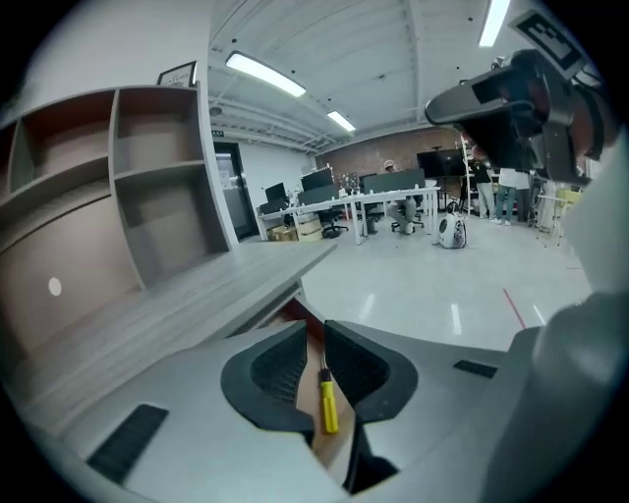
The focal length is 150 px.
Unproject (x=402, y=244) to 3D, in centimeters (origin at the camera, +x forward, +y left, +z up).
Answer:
(208.0, -135.6, 6.7)

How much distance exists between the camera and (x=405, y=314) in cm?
92.3

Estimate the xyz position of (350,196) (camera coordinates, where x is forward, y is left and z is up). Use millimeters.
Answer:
(2198, -563, 802)

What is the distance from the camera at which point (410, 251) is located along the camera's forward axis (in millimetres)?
1810

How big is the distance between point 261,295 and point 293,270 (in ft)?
0.187

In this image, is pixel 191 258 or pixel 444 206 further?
pixel 444 206

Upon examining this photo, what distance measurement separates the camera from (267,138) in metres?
3.232

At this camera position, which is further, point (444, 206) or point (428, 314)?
point (444, 206)

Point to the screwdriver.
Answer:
[328,406]

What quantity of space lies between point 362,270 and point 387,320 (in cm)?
78.3

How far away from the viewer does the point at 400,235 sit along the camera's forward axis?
244.7 centimetres

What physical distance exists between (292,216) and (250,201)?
1.174 metres

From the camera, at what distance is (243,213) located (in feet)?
11.285

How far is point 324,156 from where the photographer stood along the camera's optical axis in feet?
16.231

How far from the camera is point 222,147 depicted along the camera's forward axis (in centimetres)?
274.4

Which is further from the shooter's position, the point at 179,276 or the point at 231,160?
the point at 231,160

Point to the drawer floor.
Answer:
(332, 450)

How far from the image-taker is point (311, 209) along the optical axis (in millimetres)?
2750

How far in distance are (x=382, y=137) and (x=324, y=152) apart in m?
2.090
